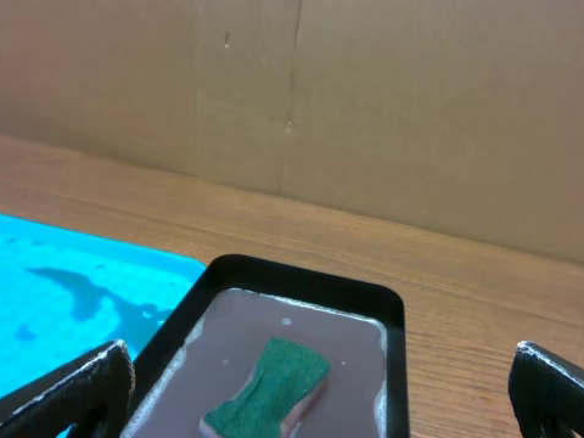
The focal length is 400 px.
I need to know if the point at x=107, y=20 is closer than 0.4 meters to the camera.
No.
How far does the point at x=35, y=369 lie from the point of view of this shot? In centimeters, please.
30.1 centimeters.
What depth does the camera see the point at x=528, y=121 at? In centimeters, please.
50.1 centimeters.
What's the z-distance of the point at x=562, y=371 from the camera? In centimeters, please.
7.2 centimeters.
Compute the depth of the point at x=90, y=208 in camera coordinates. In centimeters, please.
54.2 centimeters.
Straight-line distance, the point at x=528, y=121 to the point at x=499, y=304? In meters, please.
0.248 meters.
